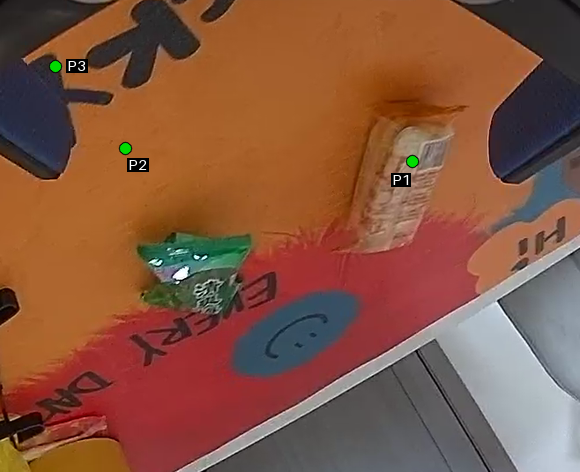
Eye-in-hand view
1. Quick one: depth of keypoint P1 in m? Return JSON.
{"value_m": 0.306}
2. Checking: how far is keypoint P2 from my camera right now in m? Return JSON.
{"value_m": 0.256}
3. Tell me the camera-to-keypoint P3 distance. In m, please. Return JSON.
{"value_m": 0.215}
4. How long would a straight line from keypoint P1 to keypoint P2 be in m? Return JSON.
{"value_m": 0.132}
